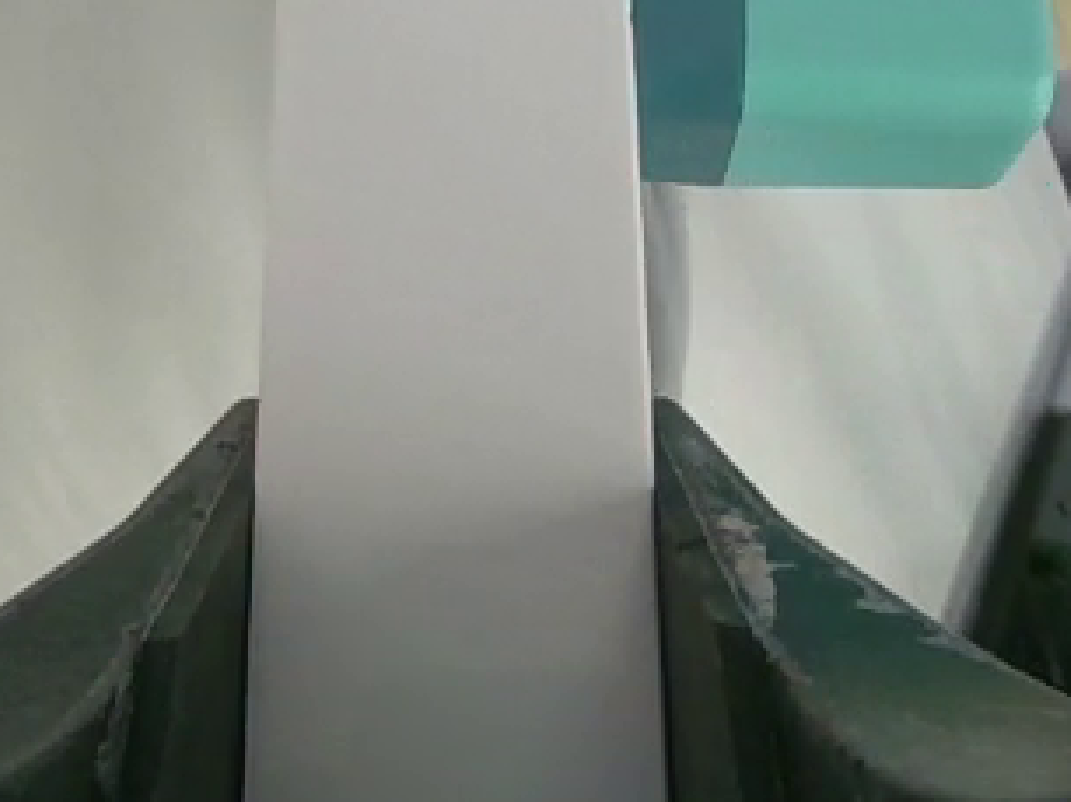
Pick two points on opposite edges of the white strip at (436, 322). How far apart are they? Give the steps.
Real span ≈ 3.0 cm
Endpoints: (264, 322), (642, 322)
Apparent span = 642 - 264 = 378 px
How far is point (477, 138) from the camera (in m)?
0.125
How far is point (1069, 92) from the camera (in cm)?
71.3
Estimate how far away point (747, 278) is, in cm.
37.2
